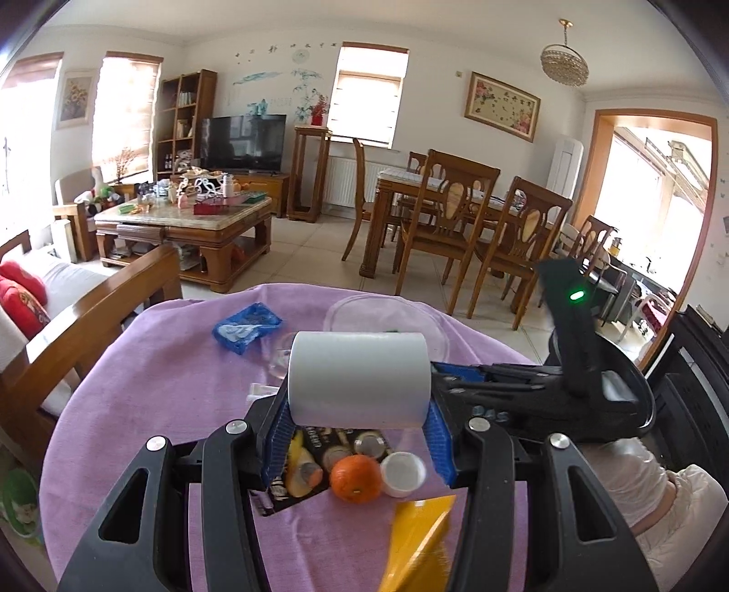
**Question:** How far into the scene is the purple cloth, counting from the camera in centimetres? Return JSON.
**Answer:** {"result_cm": 22.5}

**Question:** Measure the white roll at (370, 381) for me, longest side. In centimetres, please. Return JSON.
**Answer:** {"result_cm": 5.1}

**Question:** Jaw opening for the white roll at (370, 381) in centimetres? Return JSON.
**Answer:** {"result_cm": 3.6}

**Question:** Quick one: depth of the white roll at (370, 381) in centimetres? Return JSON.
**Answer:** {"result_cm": 9.6}

